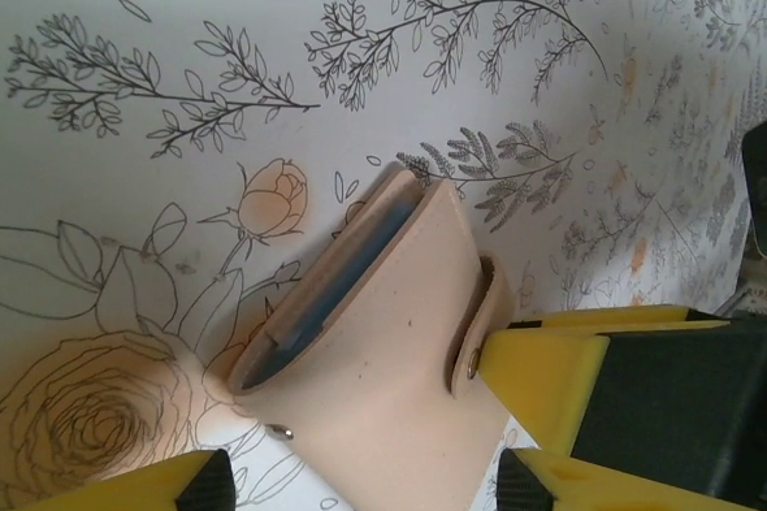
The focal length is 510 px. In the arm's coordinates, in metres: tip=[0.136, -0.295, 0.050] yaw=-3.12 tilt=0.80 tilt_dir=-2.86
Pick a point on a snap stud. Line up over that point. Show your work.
Snap stud: pixel (280, 429)
Spot straight below the gripper: (278, 420)
Error right in the picture ≈ 0.002 m
Error up in the picture ≈ -0.004 m
Picture right, in the arm's axes = (cos(yaw), sin(yaw)) = (cos(-3.12), sin(-3.12)) = (-1.000, -0.022)
Picture up, in the arm's axes = (-sin(yaw), cos(yaw)) = (0.022, -1.000)
Move = error right · picture right + error up · picture up = 0.002 · (-1.000, -0.022) + (-0.004) · (0.022, -1.000) = (-0.002, 0.004) m
Goal = tip + move = (0.136, -0.295) + (-0.002, 0.004) = (0.134, -0.291) m
Length of the move = √((-0.002)² + 0.004²) = 0.004 m
Lined up before the move (within 0.02 m)? 0.004 < 0.02, so yes
